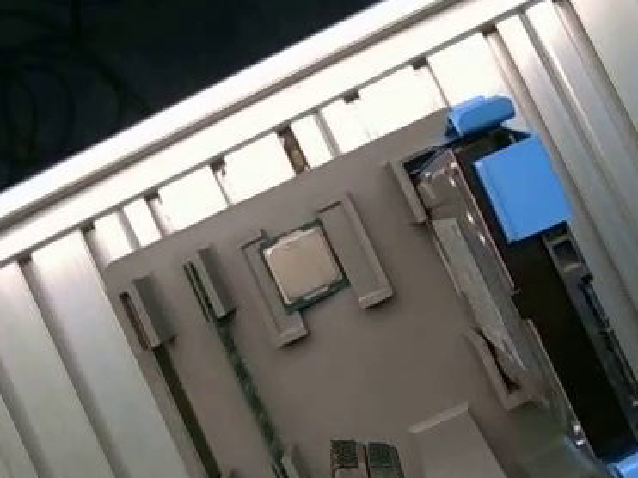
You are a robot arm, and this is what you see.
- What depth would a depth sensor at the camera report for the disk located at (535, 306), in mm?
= 200
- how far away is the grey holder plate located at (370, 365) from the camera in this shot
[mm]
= 353
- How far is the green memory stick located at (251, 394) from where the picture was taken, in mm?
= 342
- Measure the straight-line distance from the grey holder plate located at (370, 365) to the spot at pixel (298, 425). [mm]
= 49
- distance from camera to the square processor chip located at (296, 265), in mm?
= 345
